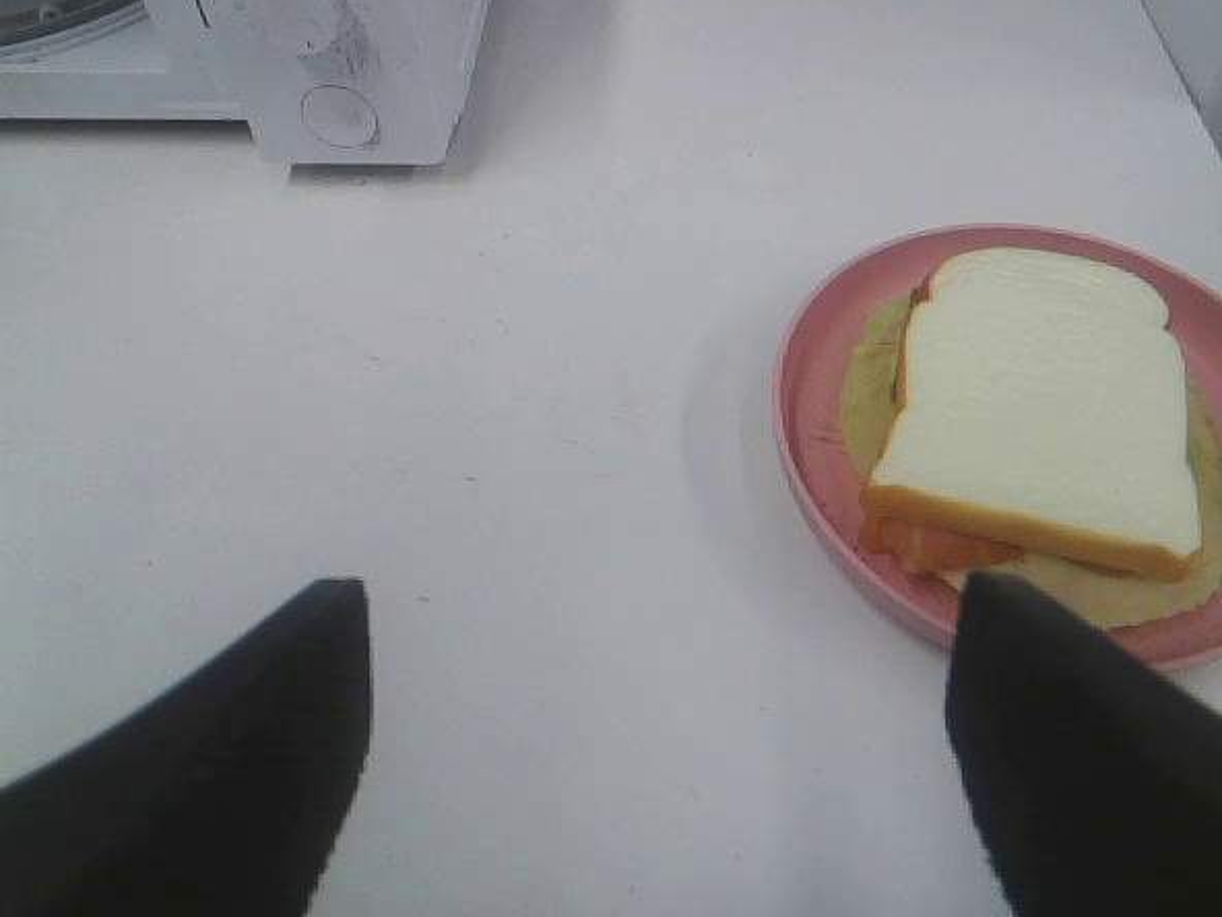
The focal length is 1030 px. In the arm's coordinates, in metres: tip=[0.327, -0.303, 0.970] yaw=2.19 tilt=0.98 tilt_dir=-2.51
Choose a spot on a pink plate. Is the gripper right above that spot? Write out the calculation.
Pink plate: at (826, 471)
Going straight down, the gripper lands: below the picture
Error right in the picture ≈ 0.068 m
Error up in the picture ≈ 0.165 m
Picture right, in the arm's axes = (cos(yaw), sin(yaw)) = (cos(2.19), sin(2.19)) = (-0.580, 0.814)
Picture up, in the arm's axes = (-sin(yaw), cos(yaw)) = (-0.814, -0.580)
Move = error right × picture right + error up × picture up = 0.068 × (-0.580, 0.814) + 0.165 × (-0.814, -0.580) = (-0.174, -0.040) m
New position = tip + move = (0.327, -0.303) + (-0.174, -0.040) = (0.153, -0.343) m
Length of the move = √((-0.174)² + (-0.040)²) = 0.179 m
Lined up (within 0.02 m)? 0.179 ≥ 0.02, so no
